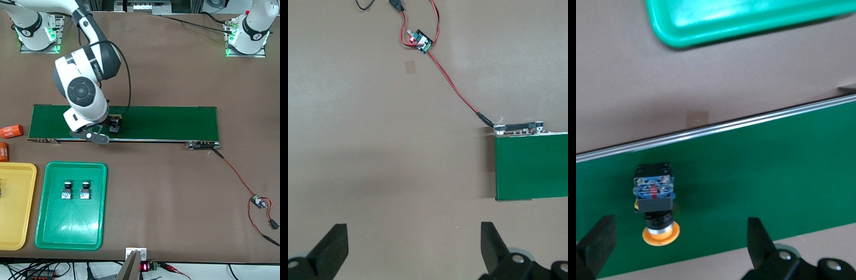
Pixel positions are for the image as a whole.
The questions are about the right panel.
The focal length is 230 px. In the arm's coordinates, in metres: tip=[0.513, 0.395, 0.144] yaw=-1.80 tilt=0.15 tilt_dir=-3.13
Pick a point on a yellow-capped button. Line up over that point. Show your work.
Yellow-capped button: at (653, 201)
Spot straight below the gripper: (684, 178)
Gap right in the picture ≈ -0.025 m
Gap up in the picture ≈ 0.002 m
Picture right, in the arm's axes = (cos(yaw), sin(yaw)) = (cos(-1.80), sin(-1.80)) = (-0.227, -0.974)
Picture up, in the arm's axes = (-sin(yaw), cos(yaw)) = (0.974, -0.227)
Move = gap right × picture right + gap up × picture up = -0.025 × (-0.227, -0.974) + 0.002 × (0.974, -0.227) = (0.008, 0.024) m
Goal = tip + move = (0.513, 0.395) + (0.008, 0.024) = (0.521, 0.419) m
Length of the move = √(0.008² + 0.024²) = 0.025 m
Lined up before moving (within 0.02 m)? 0.025 ≥ 0.02, so no
